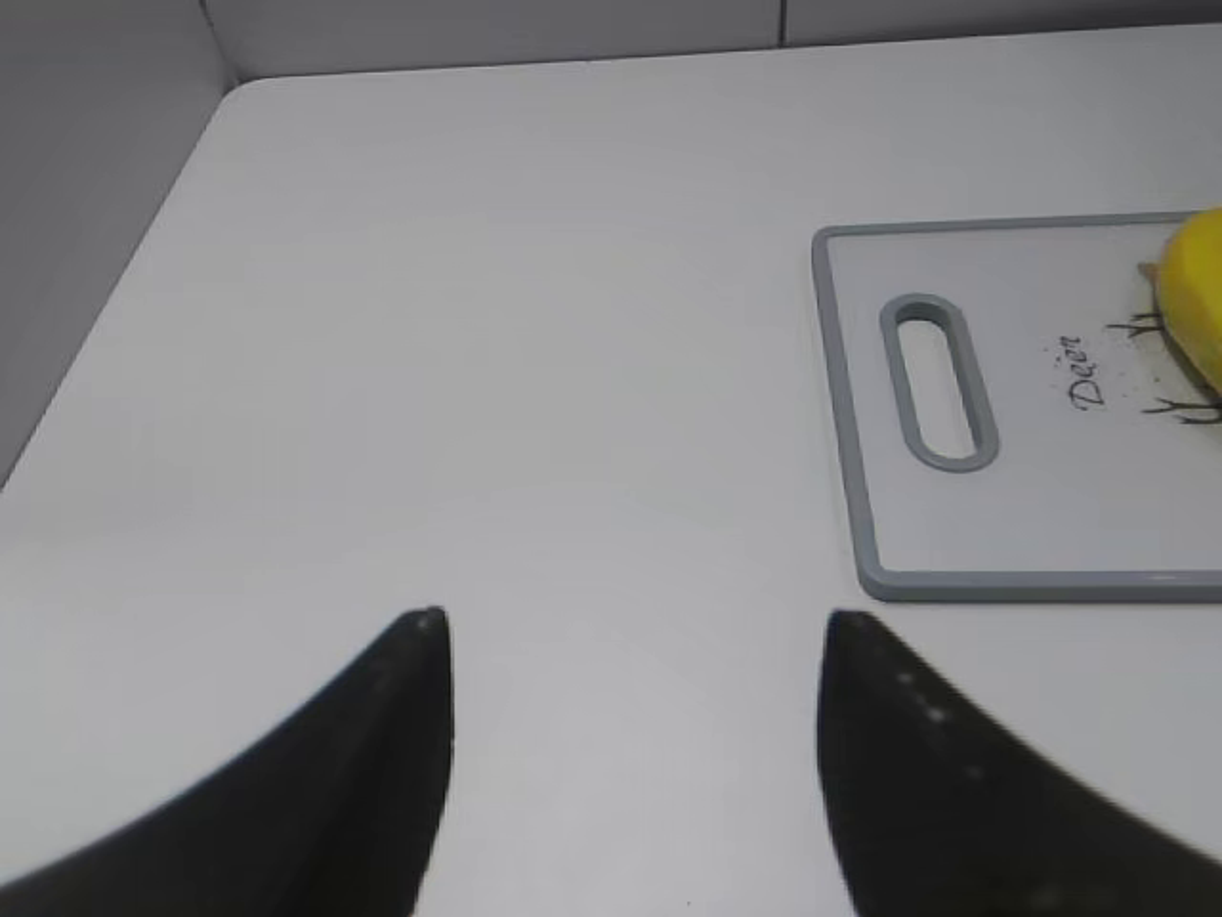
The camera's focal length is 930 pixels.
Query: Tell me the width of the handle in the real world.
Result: 4.1 centimetres
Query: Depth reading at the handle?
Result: 46.7 centimetres
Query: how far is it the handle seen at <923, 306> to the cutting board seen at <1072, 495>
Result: 12.3 centimetres
